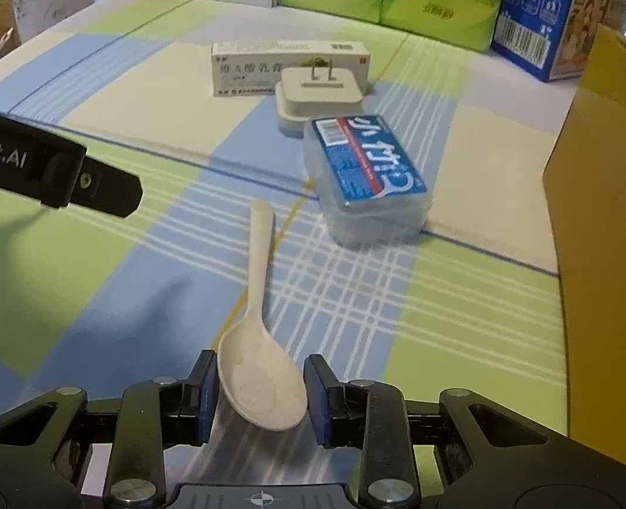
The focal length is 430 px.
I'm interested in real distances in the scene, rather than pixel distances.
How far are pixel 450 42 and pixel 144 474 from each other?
51.5 centimetres

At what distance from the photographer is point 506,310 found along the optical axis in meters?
0.220

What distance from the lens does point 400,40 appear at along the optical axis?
44.3 centimetres

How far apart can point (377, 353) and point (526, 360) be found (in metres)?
0.079

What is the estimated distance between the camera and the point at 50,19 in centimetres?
93.1

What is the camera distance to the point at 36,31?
2.912 feet

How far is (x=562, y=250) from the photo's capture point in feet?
0.783

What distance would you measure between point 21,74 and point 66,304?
1.070ft

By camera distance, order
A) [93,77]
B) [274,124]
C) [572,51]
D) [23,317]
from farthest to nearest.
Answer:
1. [572,51]
2. [93,77]
3. [274,124]
4. [23,317]

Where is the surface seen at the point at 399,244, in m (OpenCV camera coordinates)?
(0.049, -0.006, 0.244)

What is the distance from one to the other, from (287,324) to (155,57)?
31.8 centimetres

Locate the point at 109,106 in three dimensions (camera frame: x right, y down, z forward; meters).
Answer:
(-0.164, -0.123, 0.319)

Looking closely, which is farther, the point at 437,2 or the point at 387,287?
the point at 437,2

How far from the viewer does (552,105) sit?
0.386 meters

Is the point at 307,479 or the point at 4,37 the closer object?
the point at 307,479

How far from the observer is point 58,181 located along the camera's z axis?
101 millimetres

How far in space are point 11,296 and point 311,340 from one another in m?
0.160

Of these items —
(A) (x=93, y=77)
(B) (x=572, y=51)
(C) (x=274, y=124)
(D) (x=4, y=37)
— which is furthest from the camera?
(D) (x=4, y=37)

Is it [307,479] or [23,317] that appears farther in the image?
[23,317]

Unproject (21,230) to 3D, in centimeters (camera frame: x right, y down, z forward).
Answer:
(-17.6, -1.5, 22.5)

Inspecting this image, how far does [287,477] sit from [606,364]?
144mm

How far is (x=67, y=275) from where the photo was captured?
0.681ft

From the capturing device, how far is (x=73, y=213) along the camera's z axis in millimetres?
238
